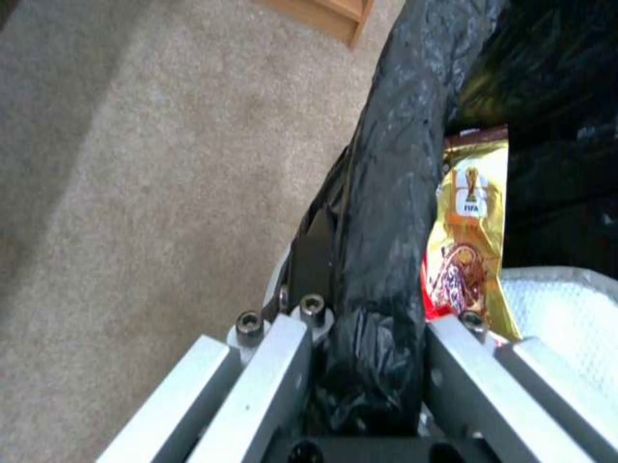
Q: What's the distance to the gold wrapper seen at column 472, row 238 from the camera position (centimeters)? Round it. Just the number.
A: 21
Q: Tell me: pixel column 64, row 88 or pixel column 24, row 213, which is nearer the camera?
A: pixel column 24, row 213
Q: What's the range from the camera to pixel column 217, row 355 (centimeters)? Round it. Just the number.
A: 8
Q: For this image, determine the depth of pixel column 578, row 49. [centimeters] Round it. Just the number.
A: 16
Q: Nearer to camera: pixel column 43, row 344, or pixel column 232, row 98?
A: pixel column 43, row 344
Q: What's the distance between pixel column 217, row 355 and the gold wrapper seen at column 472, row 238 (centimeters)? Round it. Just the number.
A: 19
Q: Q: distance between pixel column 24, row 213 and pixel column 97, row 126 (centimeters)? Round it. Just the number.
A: 14
